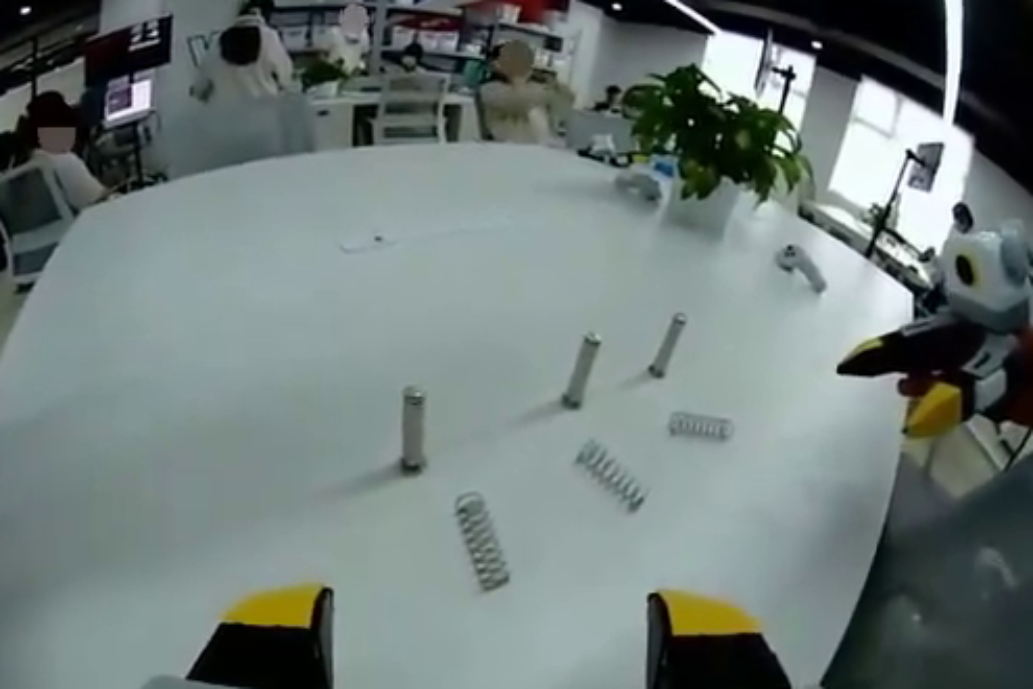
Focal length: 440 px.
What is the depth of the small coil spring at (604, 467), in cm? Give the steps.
Actual size ≈ 5.4 cm
Opposite edges: (582, 447), (642, 503)
Size in the image = √((642 - 582)² + (503 - 447)²) = 82 px
Distance from the camera = focal length · actual size / size in the image = 440 · 5.4 / 82 = 29.0 cm
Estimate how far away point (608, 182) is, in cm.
96.7
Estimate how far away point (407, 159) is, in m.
0.861
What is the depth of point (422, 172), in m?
0.786
